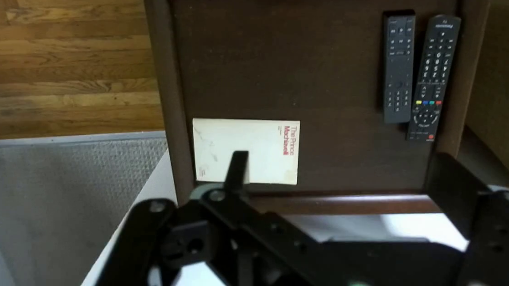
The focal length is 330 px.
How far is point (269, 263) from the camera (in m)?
0.088
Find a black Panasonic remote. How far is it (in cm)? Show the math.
Position in the image: (443, 29)
Edges: (420, 140), (446, 15)
Size in pixels = √((446 − 420)² + (140 − 15)²) = 128 px
Physical size ≈ 20.4 cm
Distance = focal length × physical size ÷ size in pixels = 330 × 20.4 ÷ 128 = 52.6 cm
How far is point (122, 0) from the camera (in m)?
1.143
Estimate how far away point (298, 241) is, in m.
0.087
